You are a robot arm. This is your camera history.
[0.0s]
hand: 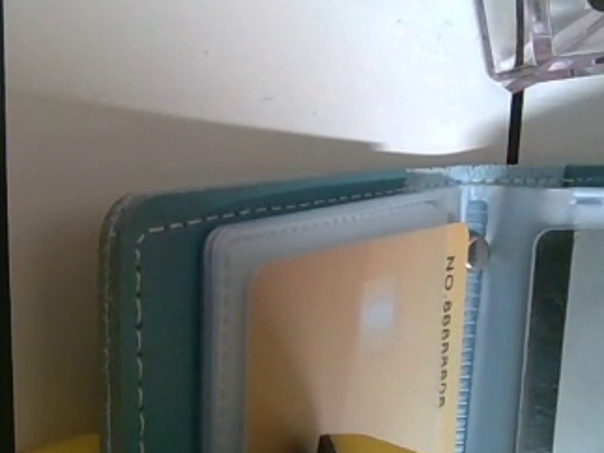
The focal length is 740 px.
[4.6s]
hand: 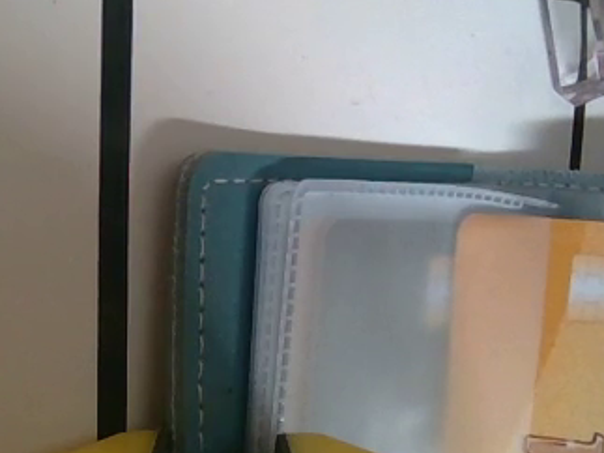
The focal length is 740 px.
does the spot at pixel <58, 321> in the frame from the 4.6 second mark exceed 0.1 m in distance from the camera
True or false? false
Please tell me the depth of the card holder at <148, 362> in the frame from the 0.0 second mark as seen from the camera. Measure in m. 0.077 m
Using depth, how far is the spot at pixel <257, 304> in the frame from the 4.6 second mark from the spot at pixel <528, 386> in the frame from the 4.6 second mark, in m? 0.056 m
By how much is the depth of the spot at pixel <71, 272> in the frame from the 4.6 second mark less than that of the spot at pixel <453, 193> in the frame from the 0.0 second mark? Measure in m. 0.038 m
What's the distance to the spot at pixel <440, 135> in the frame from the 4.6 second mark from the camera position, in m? 0.123 m
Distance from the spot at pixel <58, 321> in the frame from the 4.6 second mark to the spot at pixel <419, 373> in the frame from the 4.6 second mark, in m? 0.052 m
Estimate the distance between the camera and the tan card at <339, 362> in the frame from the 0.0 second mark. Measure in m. 0.098 m
